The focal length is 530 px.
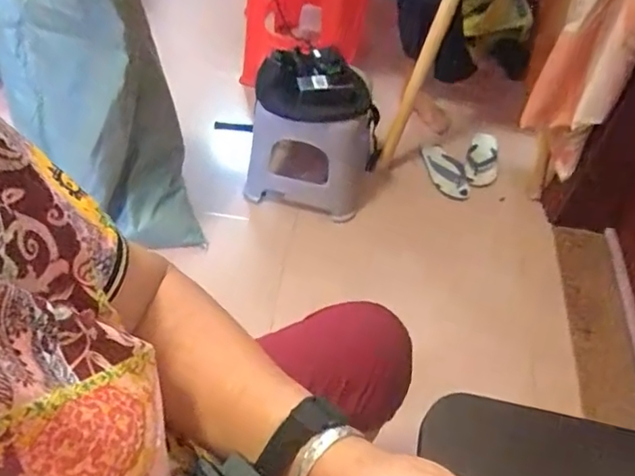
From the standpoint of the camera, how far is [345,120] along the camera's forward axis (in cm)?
118.2

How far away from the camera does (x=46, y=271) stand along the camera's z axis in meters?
0.262

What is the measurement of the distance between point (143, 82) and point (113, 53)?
0.212 m

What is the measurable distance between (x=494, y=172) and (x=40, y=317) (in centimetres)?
149.2

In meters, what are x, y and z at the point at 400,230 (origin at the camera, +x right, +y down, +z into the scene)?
(0.229, -0.022, 1.464)

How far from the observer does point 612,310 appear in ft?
4.833

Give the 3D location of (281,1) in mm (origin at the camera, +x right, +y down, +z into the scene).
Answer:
(-114, -750, 1685)

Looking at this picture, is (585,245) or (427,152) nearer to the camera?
(585,245)

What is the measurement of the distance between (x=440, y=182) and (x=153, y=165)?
0.820 meters

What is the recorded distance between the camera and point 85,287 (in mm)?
284

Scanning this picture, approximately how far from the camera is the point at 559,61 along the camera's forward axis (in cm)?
110.5

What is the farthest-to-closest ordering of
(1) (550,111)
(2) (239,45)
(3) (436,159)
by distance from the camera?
(2) (239,45) → (3) (436,159) → (1) (550,111)

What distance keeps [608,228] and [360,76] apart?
759 millimetres

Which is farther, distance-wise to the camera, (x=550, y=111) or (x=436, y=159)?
(x=436, y=159)

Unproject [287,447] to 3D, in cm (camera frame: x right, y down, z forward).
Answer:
(-1.7, 11.9, 30.1)

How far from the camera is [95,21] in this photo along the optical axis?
0.904 meters

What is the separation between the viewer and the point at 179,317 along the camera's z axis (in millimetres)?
367

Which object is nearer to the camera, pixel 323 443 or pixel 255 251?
pixel 323 443

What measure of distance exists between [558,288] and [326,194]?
0.633 meters

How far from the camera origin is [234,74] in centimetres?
272.6

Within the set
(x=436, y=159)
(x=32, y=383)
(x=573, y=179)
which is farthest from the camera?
(x=436, y=159)

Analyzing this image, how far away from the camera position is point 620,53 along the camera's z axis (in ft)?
3.321

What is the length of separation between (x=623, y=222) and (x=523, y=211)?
0.246m
